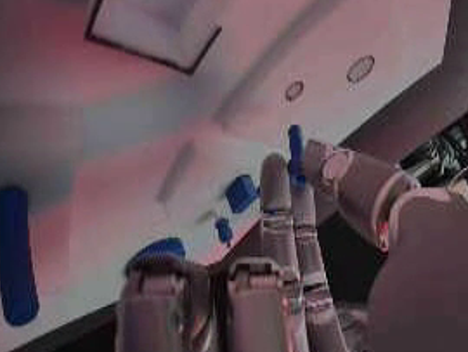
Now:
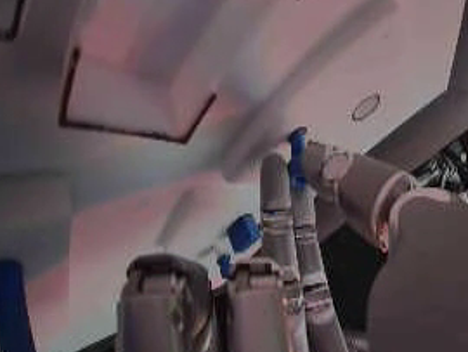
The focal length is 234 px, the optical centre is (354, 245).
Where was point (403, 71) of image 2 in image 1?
[396, 36]
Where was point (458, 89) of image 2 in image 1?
[453, 64]
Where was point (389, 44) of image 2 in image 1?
[381, 5]
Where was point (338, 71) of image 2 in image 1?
[334, 28]
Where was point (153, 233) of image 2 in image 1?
[154, 187]
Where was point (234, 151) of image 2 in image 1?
[235, 102]
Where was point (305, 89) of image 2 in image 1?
[303, 43]
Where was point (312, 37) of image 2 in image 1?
out of view
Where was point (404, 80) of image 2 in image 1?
[398, 46]
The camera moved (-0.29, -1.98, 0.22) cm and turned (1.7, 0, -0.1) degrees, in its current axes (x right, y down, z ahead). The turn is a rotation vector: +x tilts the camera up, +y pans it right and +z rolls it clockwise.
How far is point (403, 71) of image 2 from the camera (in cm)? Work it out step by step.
Match in image 1: (396, 36)
Lens distortion: too large to triangulate
Depth by eye ≈ 14.0 cm
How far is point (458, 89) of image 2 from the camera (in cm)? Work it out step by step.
Match in image 1: (453, 64)
Lens distortion: too large to triangulate
Depth by eye ≈ 24.0 cm
